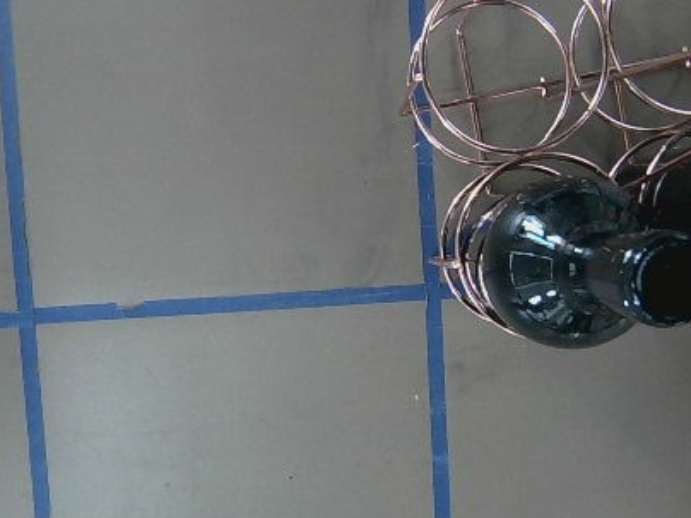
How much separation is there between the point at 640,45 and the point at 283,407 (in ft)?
1.01

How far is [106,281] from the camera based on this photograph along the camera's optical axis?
0.48m

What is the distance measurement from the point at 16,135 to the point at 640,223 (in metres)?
0.36

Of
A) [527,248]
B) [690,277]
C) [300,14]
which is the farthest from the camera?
[300,14]

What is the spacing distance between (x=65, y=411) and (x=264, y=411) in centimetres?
12.0

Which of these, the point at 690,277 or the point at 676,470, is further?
the point at 676,470

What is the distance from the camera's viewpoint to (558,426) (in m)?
0.48

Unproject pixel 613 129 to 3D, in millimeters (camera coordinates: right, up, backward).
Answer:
(162, 79, -476)

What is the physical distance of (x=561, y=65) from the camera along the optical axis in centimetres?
47.3

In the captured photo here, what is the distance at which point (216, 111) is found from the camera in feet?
1.56

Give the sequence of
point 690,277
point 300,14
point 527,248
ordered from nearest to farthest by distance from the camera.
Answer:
point 690,277, point 527,248, point 300,14

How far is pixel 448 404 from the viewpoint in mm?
483

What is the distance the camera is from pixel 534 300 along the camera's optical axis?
307 millimetres

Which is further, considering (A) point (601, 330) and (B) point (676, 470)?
(B) point (676, 470)

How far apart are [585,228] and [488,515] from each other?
0.828ft

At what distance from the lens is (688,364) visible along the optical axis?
1.574ft

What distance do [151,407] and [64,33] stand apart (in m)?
0.23

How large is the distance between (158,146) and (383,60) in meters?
0.14

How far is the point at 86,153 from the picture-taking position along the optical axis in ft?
1.57

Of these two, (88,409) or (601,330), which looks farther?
(88,409)

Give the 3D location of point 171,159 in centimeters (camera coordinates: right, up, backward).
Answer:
(-10.3, 5.9, -47.7)

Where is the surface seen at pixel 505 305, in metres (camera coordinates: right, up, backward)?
(0.065, -0.019, -0.320)

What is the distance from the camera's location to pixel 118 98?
47.6cm
